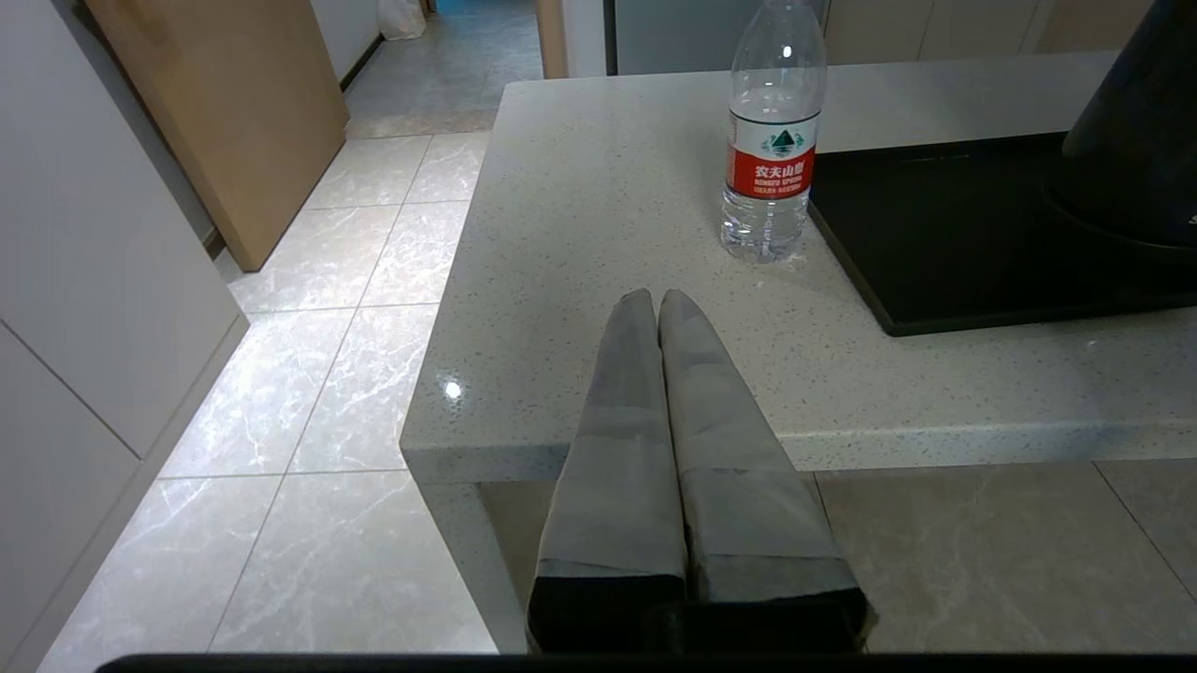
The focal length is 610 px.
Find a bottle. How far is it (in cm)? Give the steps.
Pixel: (779, 66)
Opposite edges: (730, 127), (816, 133)
Span in pixels = sqrt((816 - 730)^2 + (133 - 127)^2) = 86 px
Physical span ≈ 6.0 cm
Depth = focal length * physical span / span in pixels = 610 * 6.0 / 86 = 42.6 cm
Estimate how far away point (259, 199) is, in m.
2.208
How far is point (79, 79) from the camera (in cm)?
133.2
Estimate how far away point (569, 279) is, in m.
0.498
